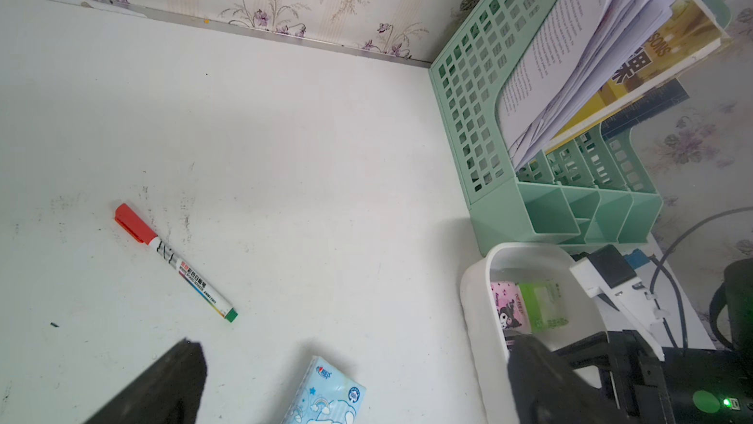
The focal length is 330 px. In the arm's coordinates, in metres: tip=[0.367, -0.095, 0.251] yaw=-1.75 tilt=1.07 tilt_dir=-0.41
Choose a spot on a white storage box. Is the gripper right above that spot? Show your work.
White storage box: pixel (517, 263)
Spot straight below the gripper: (252, 375)
Error right in the picture ≈ 0.307 m
Error up in the picture ≈ 0.119 m
Picture right, in the arm's axes = (cos(yaw), sin(yaw)) = (cos(-1.75), sin(-1.75)) = (-0.178, -0.984)
Picture up, in the arm's axes = (-sin(yaw), cos(yaw)) = (0.984, -0.178)
Move = error right × picture right + error up × picture up = 0.307 × (-0.178, -0.984) + 0.119 × (0.984, -0.178) = (0.062, -0.323) m
Goal = tip + move = (0.367, -0.095) + (0.062, -0.323) = (0.429, -0.418) m
Distance to move = √(0.062² + (-0.323)²) = 0.329 m
Lined up (within 0.02 m)? 0.329 ≥ 0.02, so no
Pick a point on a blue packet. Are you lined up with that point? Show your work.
Blue packet: pixel (321, 416)
Spot straight below the gripper: (252, 375)
Error right in the picture ≈ 0.057 m
Error up in the picture ≈ -0.027 m
Picture right, in the arm's axes = (cos(yaw), sin(yaw)) = (cos(-1.75), sin(-1.75)) = (-0.178, -0.984)
Picture up, in the arm's axes = (-sin(yaw), cos(yaw)) = (0.984, -0.178)
Move = error right × picture right + error up × picture up = 0.057 × (-0.178, -0.984) + (-0.027) × (0.984, -0.178) = (-0.037, -0.051) m
Goal = tip + move = (0.367, -0.095) + (-0.037, -0.051) = (0.330, -0.146) m
Distance to move = √((-0.037)² + (-0.051)²) = 0.063 m
Lined up (within 0.02 m)? 0.063 ≥ 0.02, so no
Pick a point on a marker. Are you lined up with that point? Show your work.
Marker: pixel (128, 220)
Spot straight below the gripper: (252, 375)
Error right in the picture ≈ -0.129 m
Error up in the picture ≈ 0.112 m
Picture right, in the arm's axes = (cos(yaw), sin(yaw)) = (cos(-1.75), sin(-1.75)) = (-0.178, -0.984)
Picture up, in the arm's axes = (-sin(yaw), cos(yaw)) = (0.984, -0.178)
Move = error right × picture right + error up × picture up = -0.129 × (-0.178, -0.984) + 0.112 × (0.984, -0.178) = (0.133, 0.107) m
Goal = tip + move = (0.367, -0.095) + (0.133, 0.107) = (0.500, 0.012) m
Distance to move = √(0.133² + 0.107²) = 0.171 m
Lined up (within 0.02 m)? 0.171 ≥ 0.02, so no
